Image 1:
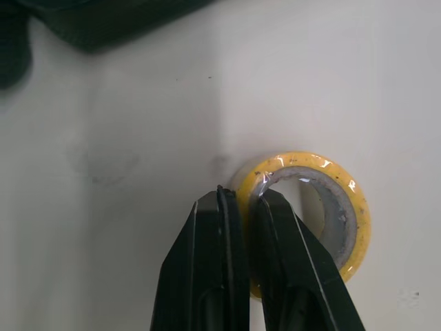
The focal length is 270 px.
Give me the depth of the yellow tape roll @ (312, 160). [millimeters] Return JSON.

{"estimate_mm": 88}

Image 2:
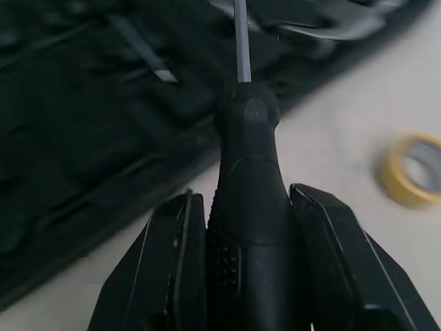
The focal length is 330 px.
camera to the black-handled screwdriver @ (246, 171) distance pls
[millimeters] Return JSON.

{"estimate_mm": 85}

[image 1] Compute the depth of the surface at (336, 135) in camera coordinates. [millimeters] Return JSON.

{"estimate_mm": 108}

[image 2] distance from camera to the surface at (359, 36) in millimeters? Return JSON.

{"estimate_mm": 241}

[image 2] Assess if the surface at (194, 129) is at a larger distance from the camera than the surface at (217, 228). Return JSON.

{"estimate": true}

